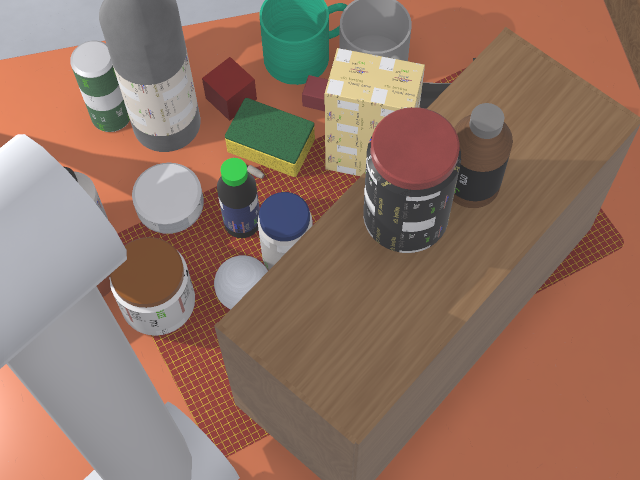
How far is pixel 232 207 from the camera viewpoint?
4.271ft

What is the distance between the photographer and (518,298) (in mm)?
1249

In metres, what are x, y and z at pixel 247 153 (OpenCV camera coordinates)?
(-0.091, -0.109, 1.406)

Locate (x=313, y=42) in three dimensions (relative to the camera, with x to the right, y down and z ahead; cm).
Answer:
(-0.8, -24.7, 139.8)

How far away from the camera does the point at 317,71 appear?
1462mm

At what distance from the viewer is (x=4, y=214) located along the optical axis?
68.1 centimetres

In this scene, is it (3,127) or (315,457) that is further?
(3,127)

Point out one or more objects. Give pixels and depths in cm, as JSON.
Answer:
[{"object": "can", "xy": [99, 86], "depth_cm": 134.4}, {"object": "block", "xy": [314, 93], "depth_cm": 142.9}]

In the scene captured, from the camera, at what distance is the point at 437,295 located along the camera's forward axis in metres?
1.068

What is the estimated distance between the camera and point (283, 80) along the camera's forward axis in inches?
57.80

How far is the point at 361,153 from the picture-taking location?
1358mm

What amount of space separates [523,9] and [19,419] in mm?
845

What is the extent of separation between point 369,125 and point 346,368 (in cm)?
36.2

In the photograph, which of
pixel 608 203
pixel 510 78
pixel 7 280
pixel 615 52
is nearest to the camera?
pixel 7 280

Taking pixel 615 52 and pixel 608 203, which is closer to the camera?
pixel 608 203

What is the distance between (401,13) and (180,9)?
1.754ft

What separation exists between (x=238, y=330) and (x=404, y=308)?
0.159 metres

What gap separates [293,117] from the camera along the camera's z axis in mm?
1402
